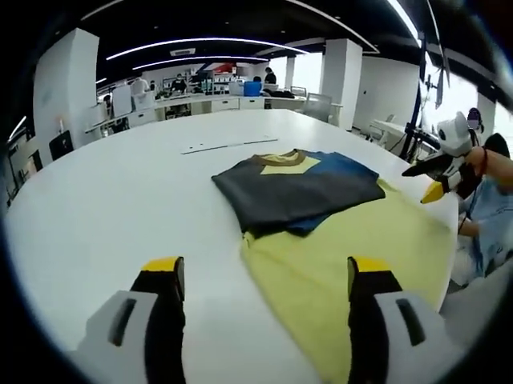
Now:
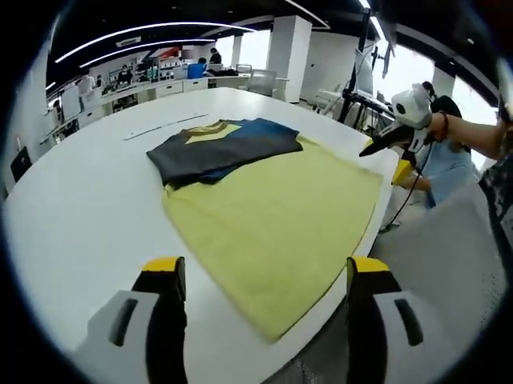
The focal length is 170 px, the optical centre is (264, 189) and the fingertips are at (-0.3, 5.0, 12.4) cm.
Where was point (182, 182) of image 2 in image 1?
[265, 229]
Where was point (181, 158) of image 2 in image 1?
[259, 193]
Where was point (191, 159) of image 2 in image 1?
[272, 198]
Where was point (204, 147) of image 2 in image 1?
[285, 183]
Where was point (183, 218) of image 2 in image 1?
[271, 283]
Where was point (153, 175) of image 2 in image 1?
[223, 211]
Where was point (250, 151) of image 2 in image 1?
[337, 195]
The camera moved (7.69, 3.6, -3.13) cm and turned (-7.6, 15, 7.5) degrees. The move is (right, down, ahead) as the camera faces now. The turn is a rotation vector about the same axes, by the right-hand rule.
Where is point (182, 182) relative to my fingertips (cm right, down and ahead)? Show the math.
Same point in image 1: (265, 229)
Lens distortion: too large to triangulate
Depth by eye ≈ 24.0 cm
Right of the camera ≈ -12.6 cm
Down from the camera ≈ -1.1 cm
From the fingertips = (right, down, depth) − fingertips = (-12.6, -1.1, 24.0) − (-0.3, 5.0, 12.4) = (-12.3, -6.1, 11.6) cm
Would the fingertips close on that exact spot? no
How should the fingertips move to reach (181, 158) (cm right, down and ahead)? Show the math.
Same point in image 1: (259, 193)
Lens distortion: too large to triangulate
Depth by eye ≈ 28.7 cm
Right of the camera ≈ -15.4 cm
Down from the camera ≈ -5.9 cm
From the fingertips = (right, down, depth) − fingertips = (-15.4, -5.9, 28.7) − (-0.3, 5.0, 12.4) = (-15.1, -10.9, 16.3) cm
Would the fingertips close on that exact spot? no
